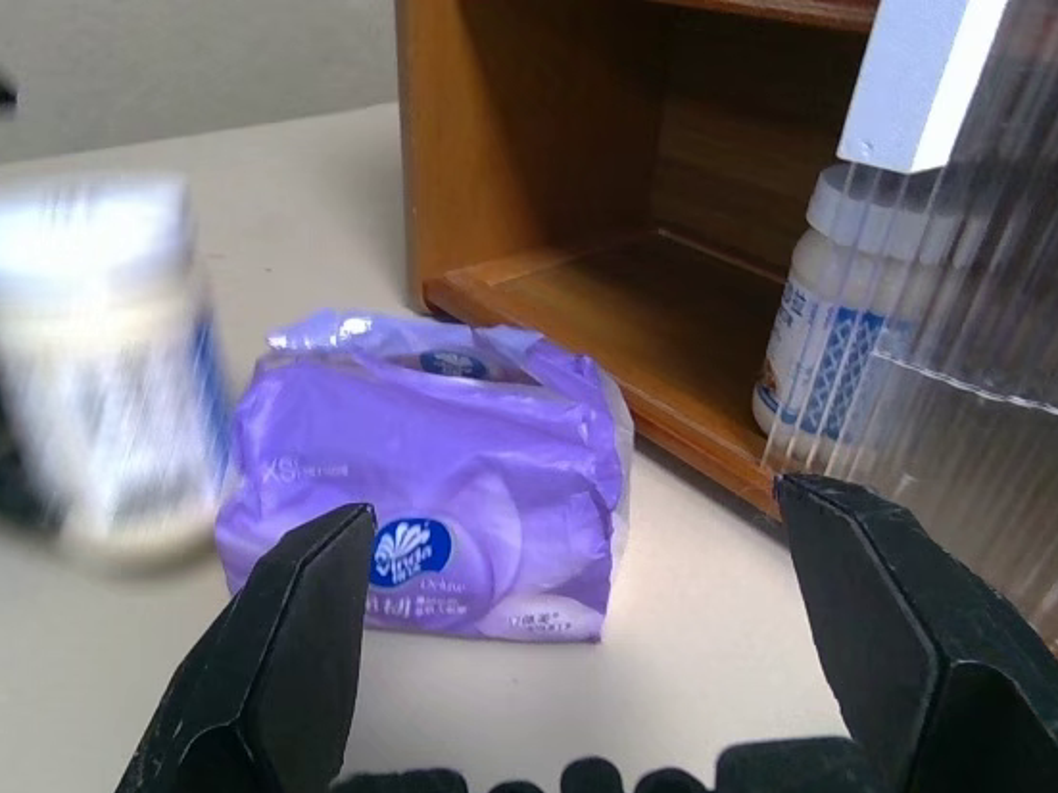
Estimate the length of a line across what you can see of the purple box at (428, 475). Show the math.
Real size ≈ 9.3 cm
Edges: (408, 630), (448, 324)
Size in the image = √((448 − 408)² + (630 − 324)²) = 309 px
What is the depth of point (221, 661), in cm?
7.2
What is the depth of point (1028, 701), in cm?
6.1
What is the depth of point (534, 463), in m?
0.187
